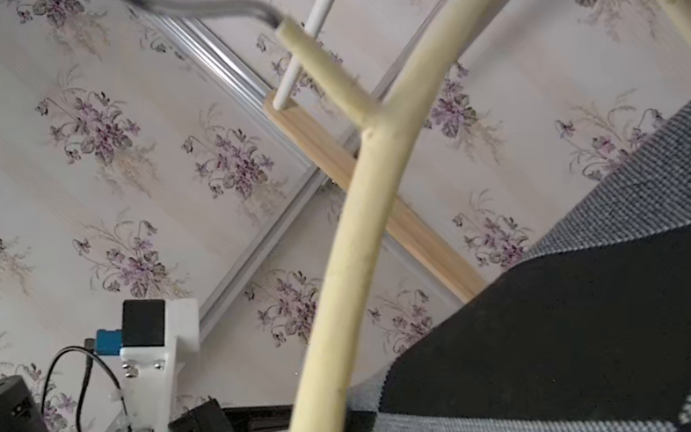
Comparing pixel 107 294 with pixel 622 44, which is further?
pixel 107 294

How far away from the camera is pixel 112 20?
3.017 ft

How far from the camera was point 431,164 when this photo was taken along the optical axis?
0.918 m

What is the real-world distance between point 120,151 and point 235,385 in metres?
0.357

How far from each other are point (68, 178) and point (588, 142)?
66.9cm

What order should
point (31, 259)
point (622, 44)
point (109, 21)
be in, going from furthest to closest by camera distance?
point (109, 21), point (31, 259), point (622, 44)

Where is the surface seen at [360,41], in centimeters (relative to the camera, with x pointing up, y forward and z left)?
(20.5, 83.4, -1.2)

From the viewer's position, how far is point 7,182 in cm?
76.2

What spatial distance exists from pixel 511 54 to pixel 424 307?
15.48 inches

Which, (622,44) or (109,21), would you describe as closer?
(622,44)

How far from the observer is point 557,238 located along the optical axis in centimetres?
16.5

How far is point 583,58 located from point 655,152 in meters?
0.598

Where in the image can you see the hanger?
(330,305)

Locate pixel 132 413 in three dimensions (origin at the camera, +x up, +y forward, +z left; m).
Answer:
(-0.104, 0.312, 0.121)

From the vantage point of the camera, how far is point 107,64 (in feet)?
2.917

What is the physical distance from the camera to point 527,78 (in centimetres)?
76.0

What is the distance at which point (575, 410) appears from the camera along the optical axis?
0.412 feet

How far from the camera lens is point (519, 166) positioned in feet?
2.760
